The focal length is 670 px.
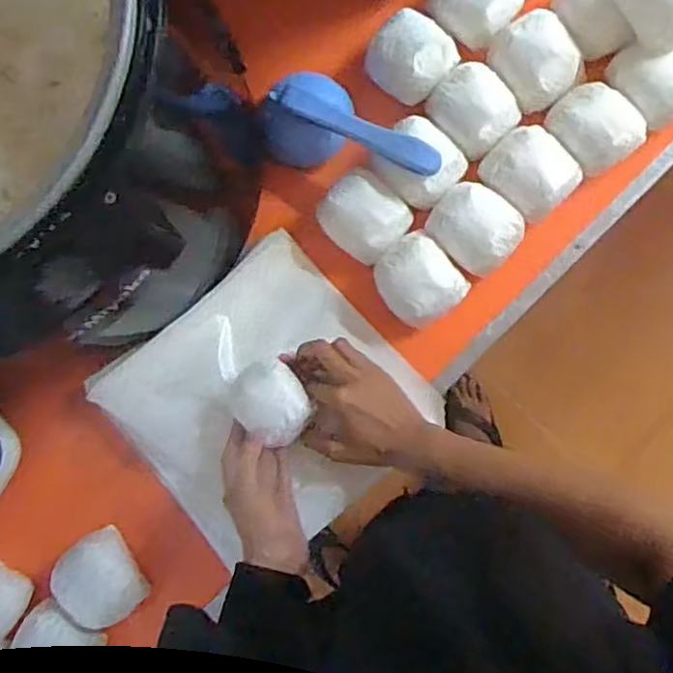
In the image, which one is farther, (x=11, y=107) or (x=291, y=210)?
(x=291, y=210)

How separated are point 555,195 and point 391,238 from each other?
6.16 inches

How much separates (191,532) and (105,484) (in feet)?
0.33

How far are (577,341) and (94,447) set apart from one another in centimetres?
109.5

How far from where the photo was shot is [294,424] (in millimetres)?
624

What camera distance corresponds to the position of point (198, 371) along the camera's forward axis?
2.246 ft

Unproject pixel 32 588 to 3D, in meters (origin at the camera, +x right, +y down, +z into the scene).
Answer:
(-0.311, 0.257, 0.687)

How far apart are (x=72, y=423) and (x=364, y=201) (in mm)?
372

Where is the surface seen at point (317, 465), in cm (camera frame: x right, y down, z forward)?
(-1.9, 12.7, 65.9)

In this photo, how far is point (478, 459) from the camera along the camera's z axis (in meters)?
0.59

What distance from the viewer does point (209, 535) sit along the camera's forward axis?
701mm

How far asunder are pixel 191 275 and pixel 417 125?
261 millimetres

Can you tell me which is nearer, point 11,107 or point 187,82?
point 11,107

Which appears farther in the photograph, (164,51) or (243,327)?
(243,327)

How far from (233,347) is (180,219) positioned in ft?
0.47

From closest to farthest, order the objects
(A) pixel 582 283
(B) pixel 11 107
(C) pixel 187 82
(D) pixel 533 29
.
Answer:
1. (B) pixel 11 107
2. (C) pixel 187 82
3. (D) pixel 533 29
4. (A) pixel 582 283

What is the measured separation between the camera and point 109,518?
27.45 inches

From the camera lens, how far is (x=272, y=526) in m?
0.56

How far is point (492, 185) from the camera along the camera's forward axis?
65.1 cm

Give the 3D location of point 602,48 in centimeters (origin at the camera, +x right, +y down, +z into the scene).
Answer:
(25.5, -27.5, 64.2)

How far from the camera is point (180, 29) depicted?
53.6 cm

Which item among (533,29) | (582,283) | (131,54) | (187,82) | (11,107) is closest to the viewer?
(131,54)

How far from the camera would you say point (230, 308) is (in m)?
0.67
